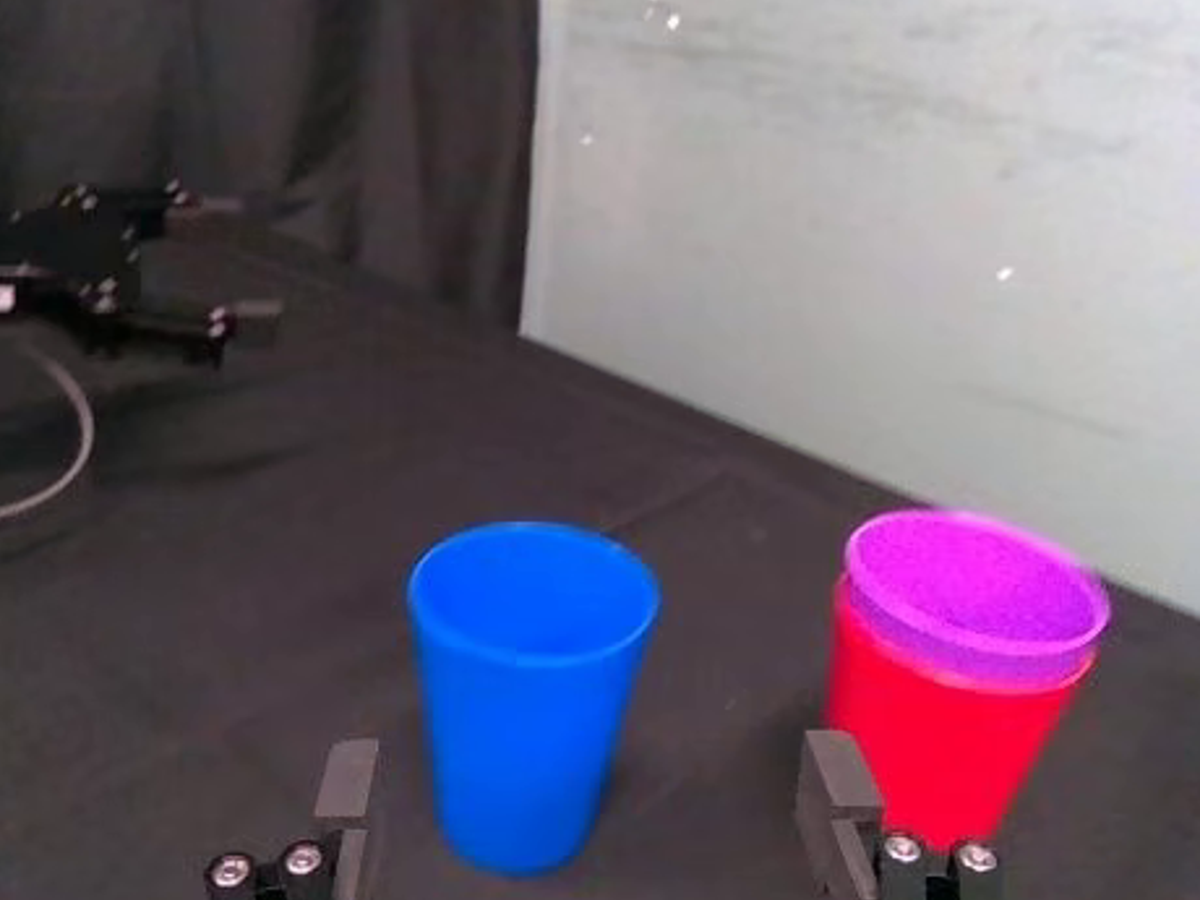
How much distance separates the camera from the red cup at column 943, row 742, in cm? around 25.5cm
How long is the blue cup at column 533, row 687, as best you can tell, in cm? around 9.7cm
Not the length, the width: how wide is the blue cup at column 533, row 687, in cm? around 5.6cm
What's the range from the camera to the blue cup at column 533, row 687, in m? around 0.244m
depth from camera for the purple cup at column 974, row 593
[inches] around 11.7in
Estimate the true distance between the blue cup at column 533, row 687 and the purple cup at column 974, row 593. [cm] around 14.0cm
